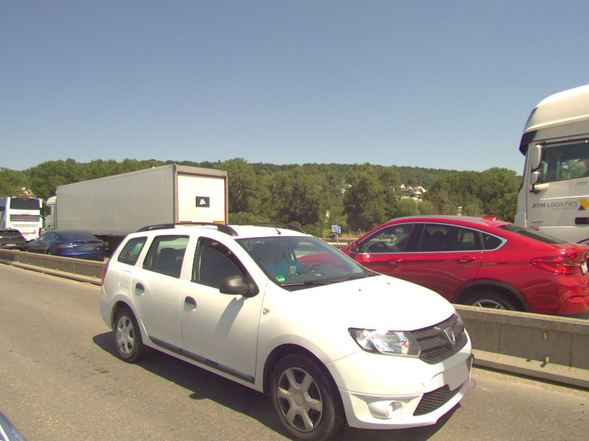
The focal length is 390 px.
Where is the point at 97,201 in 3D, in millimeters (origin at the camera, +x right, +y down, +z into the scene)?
(-10048, -926, 20167)

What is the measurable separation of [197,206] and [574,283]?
13.6 metres

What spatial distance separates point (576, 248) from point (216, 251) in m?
4.47

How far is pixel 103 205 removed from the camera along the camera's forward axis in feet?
64.4

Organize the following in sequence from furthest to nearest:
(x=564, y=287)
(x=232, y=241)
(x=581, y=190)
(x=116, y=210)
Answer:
(x=116, y=210) > (x=581, y=190) > (x=232, y=241) > (x=564, y=287)

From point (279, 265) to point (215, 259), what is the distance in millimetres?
1089

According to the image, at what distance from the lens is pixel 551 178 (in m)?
6.47

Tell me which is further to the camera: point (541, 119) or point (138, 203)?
point (138, 203)

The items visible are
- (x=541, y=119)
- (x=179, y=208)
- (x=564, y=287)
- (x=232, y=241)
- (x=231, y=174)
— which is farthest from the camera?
(x=231, y=174)

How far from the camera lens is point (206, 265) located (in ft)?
17.4

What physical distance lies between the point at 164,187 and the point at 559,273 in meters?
14.3

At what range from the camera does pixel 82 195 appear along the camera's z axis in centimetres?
2143

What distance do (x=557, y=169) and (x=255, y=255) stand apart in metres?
5.32

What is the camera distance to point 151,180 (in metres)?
16.5

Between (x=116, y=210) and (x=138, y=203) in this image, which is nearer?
(x=138, y=203)

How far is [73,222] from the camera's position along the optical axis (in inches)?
883

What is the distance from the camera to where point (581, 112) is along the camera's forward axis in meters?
6.46

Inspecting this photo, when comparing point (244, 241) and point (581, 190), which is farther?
point (581, 190)

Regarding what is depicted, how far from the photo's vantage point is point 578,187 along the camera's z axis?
6.48m

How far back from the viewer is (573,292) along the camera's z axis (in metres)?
4.07

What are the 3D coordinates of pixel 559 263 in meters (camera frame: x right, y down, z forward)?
(2.95, 0.46, 4.29)

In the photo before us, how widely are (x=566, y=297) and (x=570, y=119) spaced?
153 inches

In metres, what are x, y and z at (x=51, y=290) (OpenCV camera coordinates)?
(-6.01, 1.68, 9.77)
